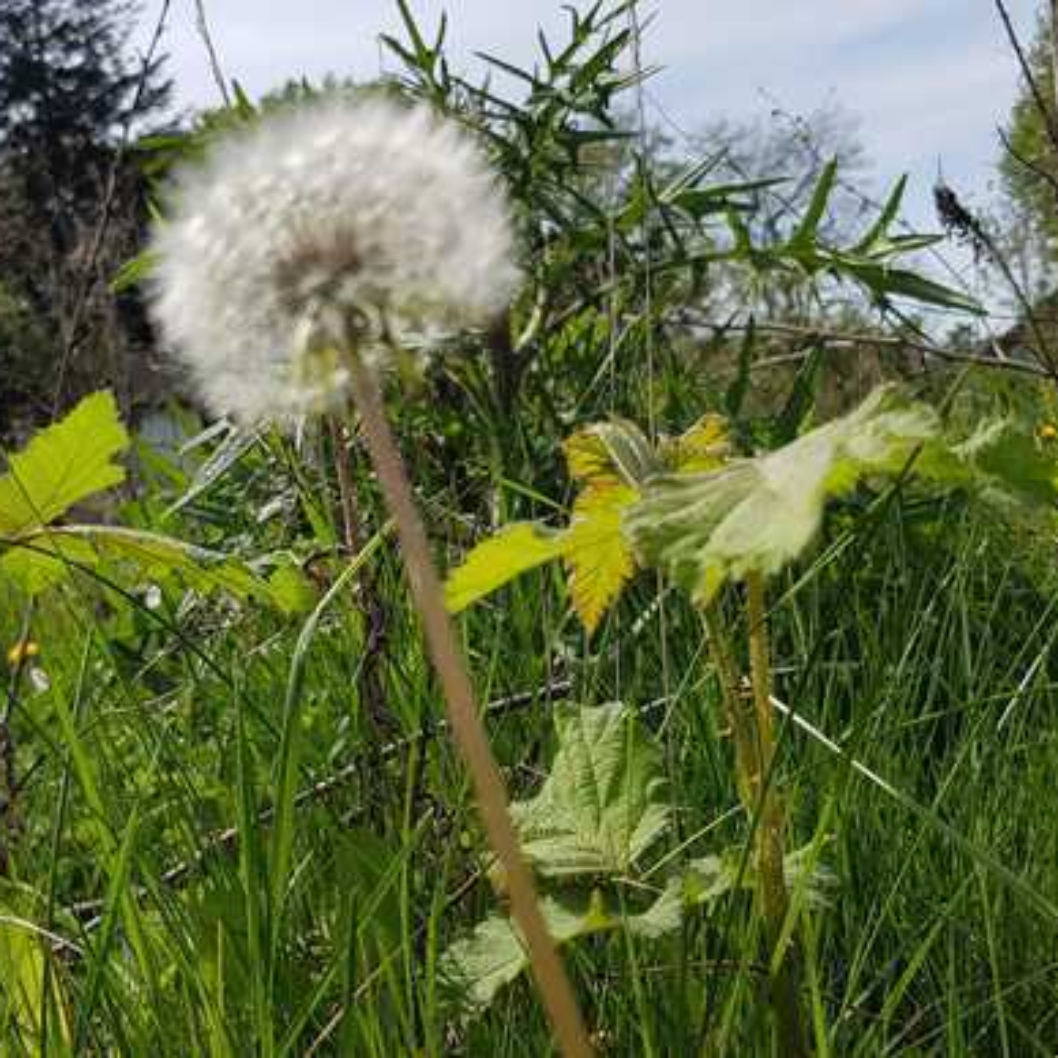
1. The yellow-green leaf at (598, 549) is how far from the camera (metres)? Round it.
0.44 metres
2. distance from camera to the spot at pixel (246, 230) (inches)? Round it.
14 inches
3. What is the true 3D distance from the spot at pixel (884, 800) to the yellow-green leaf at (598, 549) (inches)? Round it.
5 inches
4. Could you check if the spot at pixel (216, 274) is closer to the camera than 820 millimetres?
yes
